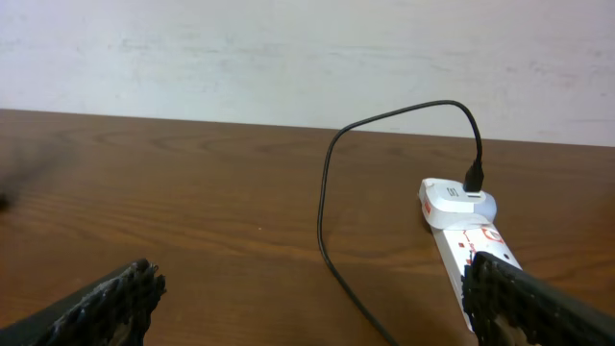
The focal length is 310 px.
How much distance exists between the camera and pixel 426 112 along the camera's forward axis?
584mm

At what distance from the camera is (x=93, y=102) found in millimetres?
646

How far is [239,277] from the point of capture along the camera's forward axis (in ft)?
1.00

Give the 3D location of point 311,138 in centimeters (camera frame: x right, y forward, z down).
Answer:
(1.3, 57.8, -6.0)

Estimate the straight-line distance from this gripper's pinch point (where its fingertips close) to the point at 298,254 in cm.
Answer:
24.3

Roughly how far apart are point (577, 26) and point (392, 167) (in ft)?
1.21

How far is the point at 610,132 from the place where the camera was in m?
0.56

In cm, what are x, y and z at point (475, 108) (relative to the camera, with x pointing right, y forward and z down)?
(31.0, 56.4, -11.5)

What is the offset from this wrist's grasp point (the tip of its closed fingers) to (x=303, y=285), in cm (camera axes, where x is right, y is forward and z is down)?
(-0.1, 20.3, 7.4)

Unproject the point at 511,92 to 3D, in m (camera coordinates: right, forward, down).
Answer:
(0.365, 0.545, -0.139)

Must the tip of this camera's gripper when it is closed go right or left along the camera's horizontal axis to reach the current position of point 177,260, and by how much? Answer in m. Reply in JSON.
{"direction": "left", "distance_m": 0.133}

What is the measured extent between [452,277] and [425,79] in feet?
1.22

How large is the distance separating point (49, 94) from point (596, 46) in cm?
101.9

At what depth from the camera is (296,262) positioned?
1.058ft

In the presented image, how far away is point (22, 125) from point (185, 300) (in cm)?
63.3

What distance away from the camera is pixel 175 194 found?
427 mm

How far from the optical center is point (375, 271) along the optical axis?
1.024 feet

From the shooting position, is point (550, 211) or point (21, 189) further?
point (21, 189)

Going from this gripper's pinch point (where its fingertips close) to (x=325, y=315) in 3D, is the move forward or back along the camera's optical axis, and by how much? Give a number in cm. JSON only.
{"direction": "forward", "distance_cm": 17.6}

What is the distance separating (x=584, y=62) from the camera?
511mm

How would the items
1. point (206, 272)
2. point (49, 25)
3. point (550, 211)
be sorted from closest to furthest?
point (206, 272) → point (550, 211) → point (49, 25)

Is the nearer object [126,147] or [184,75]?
[126,147]

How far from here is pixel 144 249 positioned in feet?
1.11

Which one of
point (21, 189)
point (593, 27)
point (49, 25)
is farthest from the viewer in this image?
point (49, 25)

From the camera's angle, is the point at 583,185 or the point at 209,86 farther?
the point at 209,86

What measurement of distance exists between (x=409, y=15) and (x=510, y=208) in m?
0.33

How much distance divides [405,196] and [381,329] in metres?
0.20
